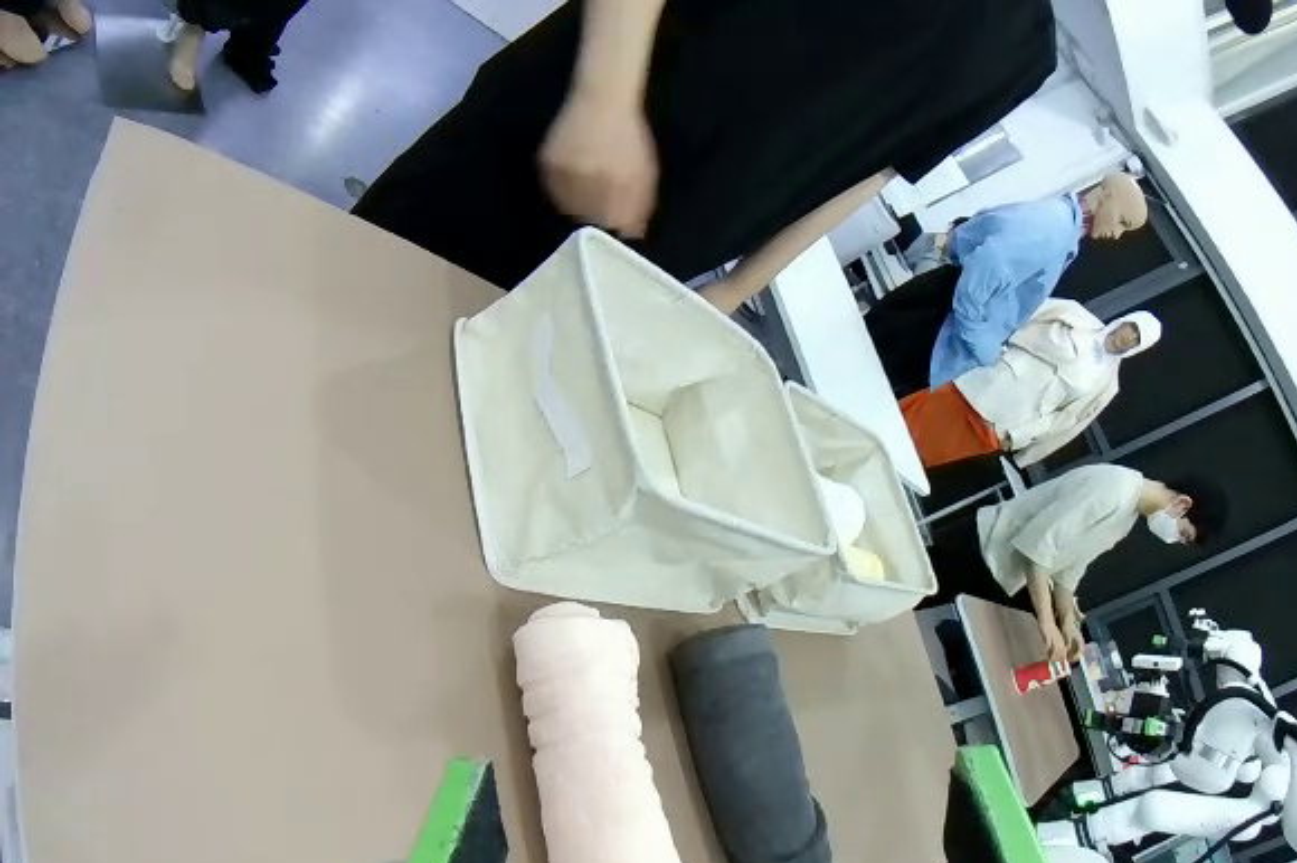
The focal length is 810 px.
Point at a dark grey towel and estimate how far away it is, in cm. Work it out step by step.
Location: (750, 750)
Endpoints: (697, 775), (800, 745)
Size in the image = sqrt((800 - 697)^2 + (775 - 745)^2) = 107 px
Actual size: about 8.2 cm
Distance from the camera = focal length * actual size / size in the image = 810 * 8.2 / 107 = 62.1 cm
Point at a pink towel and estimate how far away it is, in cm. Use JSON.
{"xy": [600, 783], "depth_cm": 43.7}
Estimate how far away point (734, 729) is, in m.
0.59
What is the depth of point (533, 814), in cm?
46.1
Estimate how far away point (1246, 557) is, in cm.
352.6
